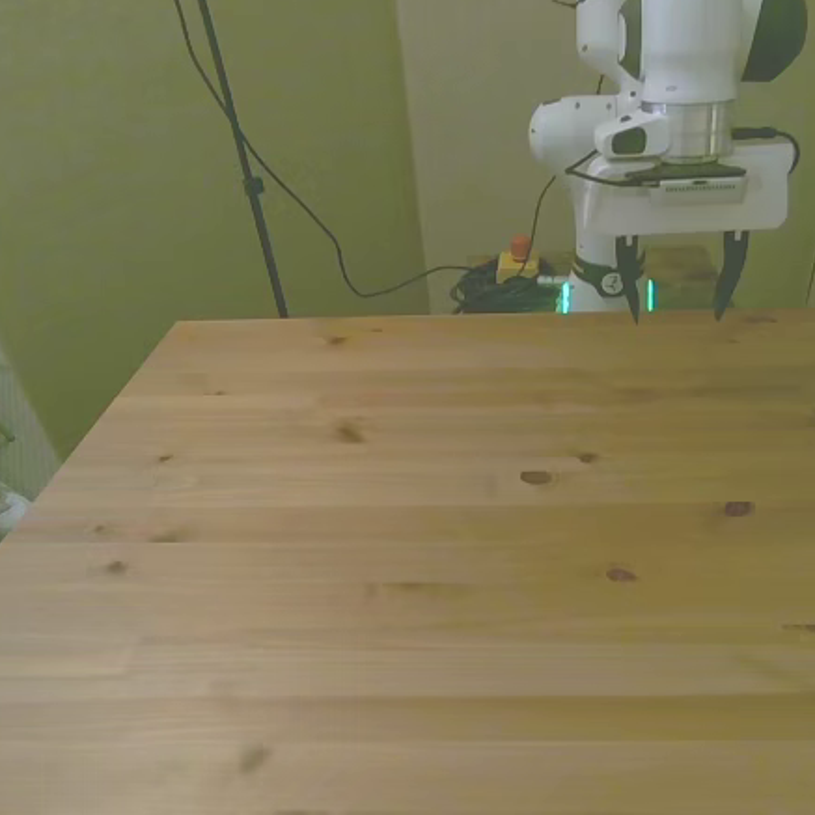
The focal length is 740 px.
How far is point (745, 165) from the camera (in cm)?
69.5
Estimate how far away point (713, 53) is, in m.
0.63
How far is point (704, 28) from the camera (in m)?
0.62
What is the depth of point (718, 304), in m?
0.78
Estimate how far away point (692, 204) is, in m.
0.71
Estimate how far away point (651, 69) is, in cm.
66.3
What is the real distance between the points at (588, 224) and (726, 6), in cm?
21.9
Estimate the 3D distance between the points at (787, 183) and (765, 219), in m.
0.04
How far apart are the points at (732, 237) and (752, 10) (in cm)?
21.0
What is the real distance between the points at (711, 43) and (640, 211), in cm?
15.9
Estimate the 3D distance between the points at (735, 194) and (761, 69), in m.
0.13
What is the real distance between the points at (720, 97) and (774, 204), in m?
0.12
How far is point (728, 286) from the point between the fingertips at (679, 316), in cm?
5.9
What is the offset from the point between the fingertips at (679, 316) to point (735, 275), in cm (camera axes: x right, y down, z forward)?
4.9, -3.9, -3.4
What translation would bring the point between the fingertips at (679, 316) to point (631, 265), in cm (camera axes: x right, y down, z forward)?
-5.8, -4.9, -3.5
